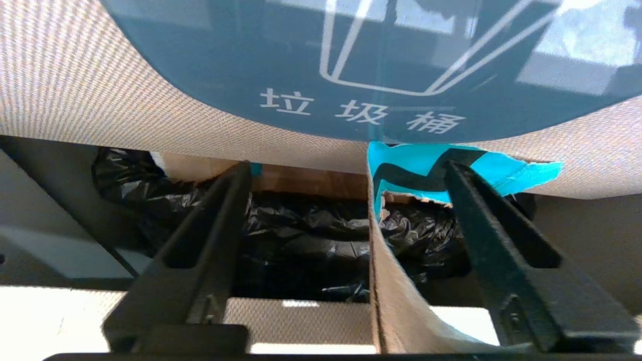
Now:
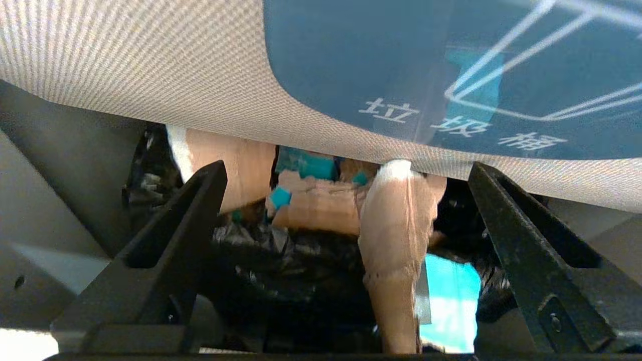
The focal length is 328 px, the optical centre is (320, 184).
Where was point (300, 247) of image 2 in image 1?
[264, 209]
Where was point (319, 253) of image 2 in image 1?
[283, 213]
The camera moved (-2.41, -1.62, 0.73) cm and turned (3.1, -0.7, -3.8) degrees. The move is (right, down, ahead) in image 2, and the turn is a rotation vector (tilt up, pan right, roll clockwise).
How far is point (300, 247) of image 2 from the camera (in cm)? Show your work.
Same point in image 1: (264, 209)
Lens distortion: small
With the camera's turn undone = (264, 209) rotated by (-3.1, 0.7, 3.8) degrees = (266, 223)
Shift in x = 266 - 300 = -34 px
Pixels from centre = 266 - 320 = -54 px
Depth = (focal length * move right - pixels from centre * move ahead) / shift = (328 * (-2.41) - (-54) * 0.73) / (-34) = (-790.48 - (-39.42)) / (-34) = -751.06 / (-34) = 22.1 cm
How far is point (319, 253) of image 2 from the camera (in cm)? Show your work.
Same point in image 1: (283, 213)
Lens distortion: small
With the camera's turn undone = (283, 213) rotated by (-3.1, 0.7, 3.8) degrees = (284, 229)
Shift in x = 284 - 319 = -35 px
Pixels from centre = 284 - 320 = -36 px
Depth = (focal length * move right - pixels from centre * move ahead) / shift = (328 * (-2.41) - (-36) * 0.73) / (-35) = (-790.48 - (-26.28)) / (-35) = -764.2 / (-35) = 21.8 cm
